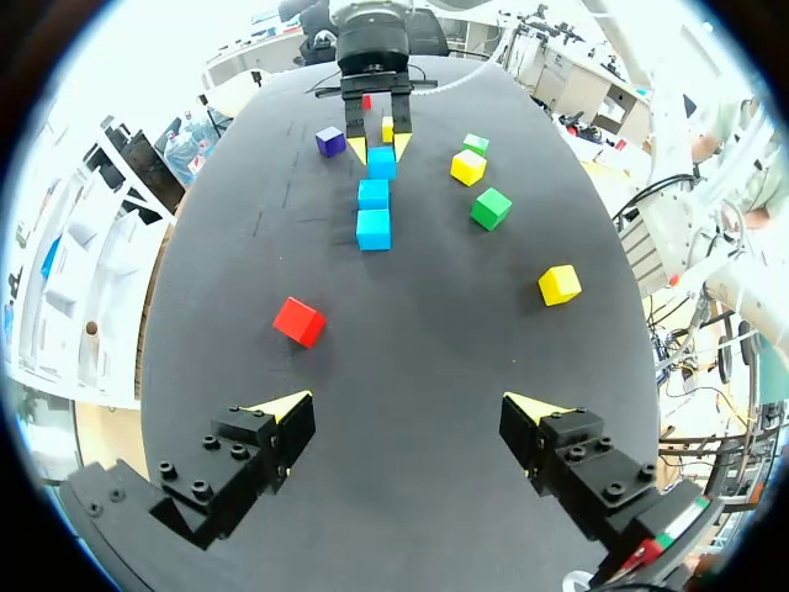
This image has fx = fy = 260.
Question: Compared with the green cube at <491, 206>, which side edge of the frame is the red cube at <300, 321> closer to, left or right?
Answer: left

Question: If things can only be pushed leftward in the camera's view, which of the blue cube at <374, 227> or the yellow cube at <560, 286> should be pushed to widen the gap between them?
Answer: the blue cube

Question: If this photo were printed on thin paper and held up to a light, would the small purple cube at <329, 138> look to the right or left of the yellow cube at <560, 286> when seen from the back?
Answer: right

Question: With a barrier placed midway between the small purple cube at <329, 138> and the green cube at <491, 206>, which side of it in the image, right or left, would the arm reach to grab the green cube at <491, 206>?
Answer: right

